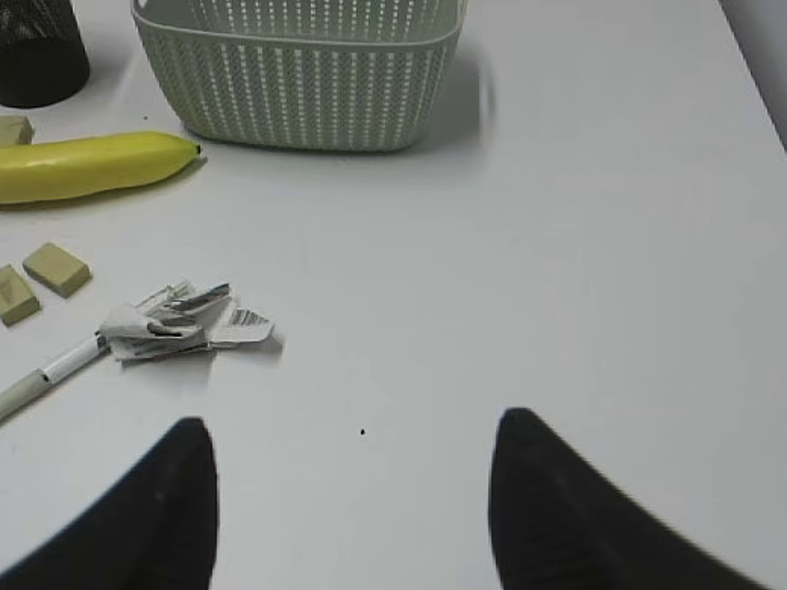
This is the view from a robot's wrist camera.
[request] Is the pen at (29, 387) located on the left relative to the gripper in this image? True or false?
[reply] true
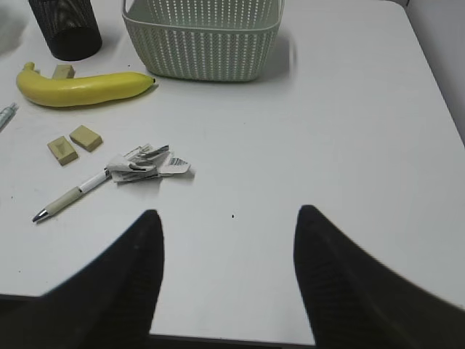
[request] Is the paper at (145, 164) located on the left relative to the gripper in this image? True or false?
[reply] true
